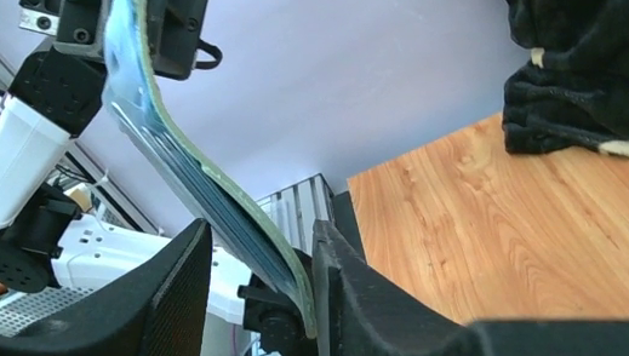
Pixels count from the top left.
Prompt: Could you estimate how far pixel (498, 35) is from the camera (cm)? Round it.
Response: Close to 72 cm.

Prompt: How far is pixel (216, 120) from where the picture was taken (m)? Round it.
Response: About 0.76 m.

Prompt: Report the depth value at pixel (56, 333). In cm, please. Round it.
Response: About 7 cm from the camera.

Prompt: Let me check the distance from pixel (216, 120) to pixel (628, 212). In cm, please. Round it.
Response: About 53 cm apart.

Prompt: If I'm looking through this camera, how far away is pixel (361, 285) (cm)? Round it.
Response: About 10 cm from the camera.

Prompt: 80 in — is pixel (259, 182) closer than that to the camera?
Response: yes

